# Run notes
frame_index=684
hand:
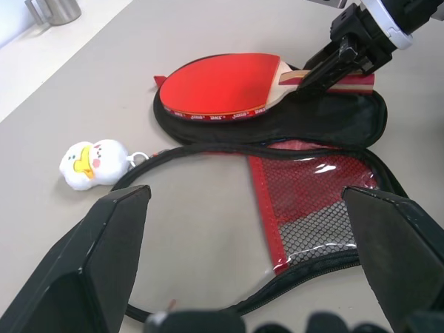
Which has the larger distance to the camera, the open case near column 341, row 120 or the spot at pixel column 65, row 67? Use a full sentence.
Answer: From the camera's viewpoint, the farther of the open case near column 341, row 120 and the spot at pixel column 65, row 67 is the spot at pixel column 65, row 67.
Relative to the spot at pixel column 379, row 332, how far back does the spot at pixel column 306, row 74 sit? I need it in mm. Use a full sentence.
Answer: Depth-wise, the spot at pixel column 306, row 74 exceeds the spot at pixel column 379, row 332 by 235 mm.
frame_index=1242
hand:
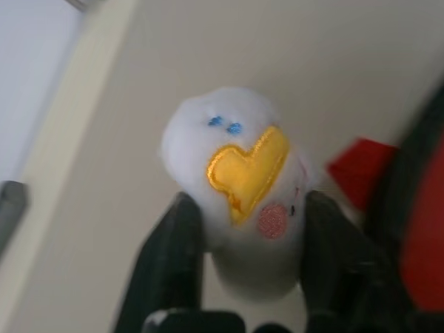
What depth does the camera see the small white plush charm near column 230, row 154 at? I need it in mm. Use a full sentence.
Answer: The range from the camera to the small white plush charm near column 230, row 154 is 81 mm.
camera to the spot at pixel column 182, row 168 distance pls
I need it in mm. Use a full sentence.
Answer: Along the camera's viewing axis, the spot at pixel column 182, row 168 is 84 mm out.
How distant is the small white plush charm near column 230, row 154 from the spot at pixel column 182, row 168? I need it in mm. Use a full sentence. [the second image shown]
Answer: In the real scene, the spot at pixel column 182, row 168 and the small white plush charm near column 230, row 154 are separated by 15 mm, point to point.
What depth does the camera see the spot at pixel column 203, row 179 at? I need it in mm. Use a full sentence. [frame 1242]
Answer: The distance between the lens and the spot at pixel column 203, row 179 is 81 mm.
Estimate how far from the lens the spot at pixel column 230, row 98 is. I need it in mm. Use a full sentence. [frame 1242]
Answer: The scene depth at the spot at pixel column 230, row 98 is 91 mm.
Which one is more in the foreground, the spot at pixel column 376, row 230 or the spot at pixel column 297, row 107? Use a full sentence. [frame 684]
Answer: Of the spot at pixel column 376, row 230 and the spot at pixel column 297, row 107, the lower depth value goes to the spot at pixel column 376, row 230.
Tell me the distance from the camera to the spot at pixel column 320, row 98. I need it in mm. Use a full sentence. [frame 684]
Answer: From where the picture was taken, the spot at pixel column 320, row 98 is about 304 mm away.
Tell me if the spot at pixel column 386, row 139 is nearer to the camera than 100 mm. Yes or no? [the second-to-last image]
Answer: No.
